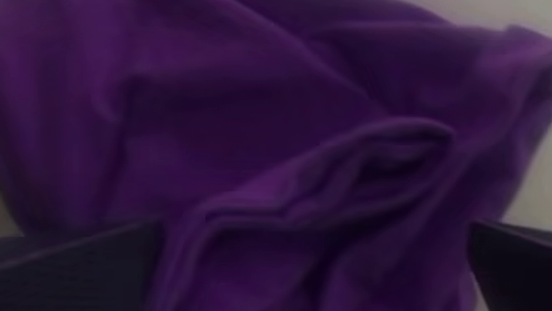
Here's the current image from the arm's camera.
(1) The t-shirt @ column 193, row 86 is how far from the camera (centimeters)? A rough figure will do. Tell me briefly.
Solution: The depth of the t-shirt @ column 193, row 86 is 16 cm.
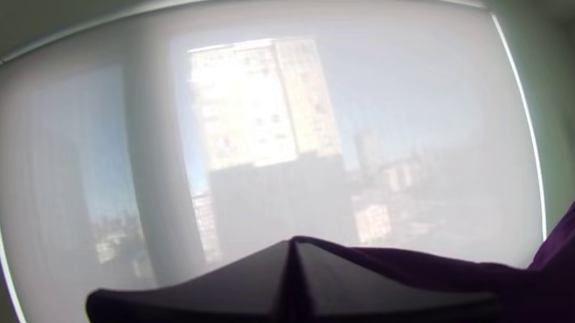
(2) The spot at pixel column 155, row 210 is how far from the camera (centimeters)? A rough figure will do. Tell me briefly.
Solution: The depth of the spot at pixel column 155, row 210 is 64 cm.
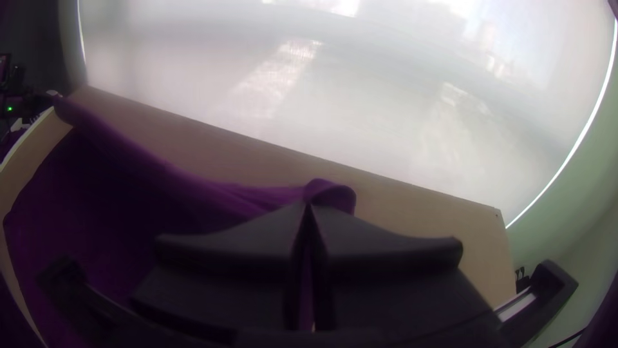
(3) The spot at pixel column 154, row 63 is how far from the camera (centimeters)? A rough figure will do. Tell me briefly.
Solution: The depth of the spot at pixel column 154, row 63 is 47 cm.
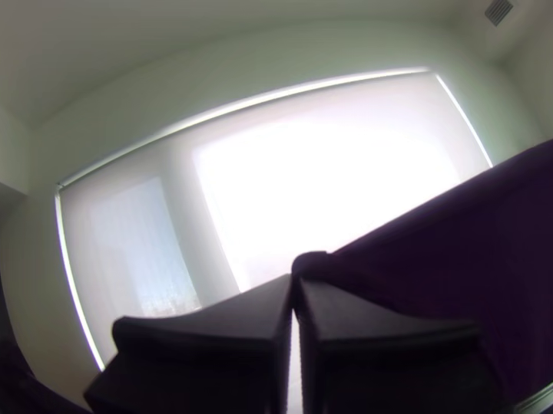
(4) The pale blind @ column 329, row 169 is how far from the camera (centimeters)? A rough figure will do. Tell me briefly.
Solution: The depth of the pale blind @ column 329, row 169 is 88 cm.
